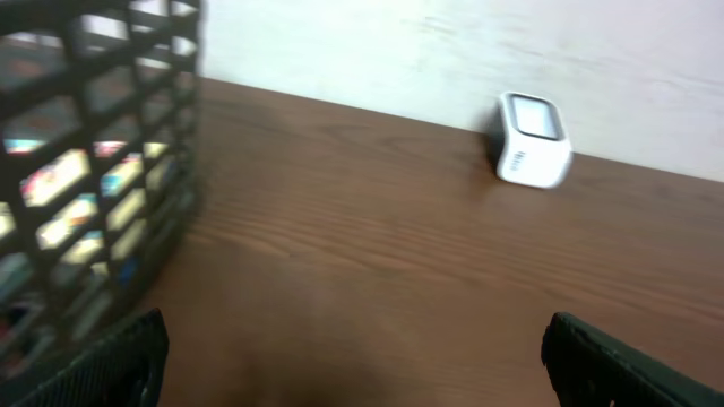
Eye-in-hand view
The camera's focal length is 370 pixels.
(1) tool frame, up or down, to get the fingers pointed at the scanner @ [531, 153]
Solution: It's down.
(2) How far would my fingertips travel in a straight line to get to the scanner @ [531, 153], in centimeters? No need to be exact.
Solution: 43 cm in a straight line.
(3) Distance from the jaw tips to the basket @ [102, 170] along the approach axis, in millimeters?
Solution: It's 83 mm.
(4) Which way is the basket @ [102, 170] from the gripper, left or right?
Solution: Left!
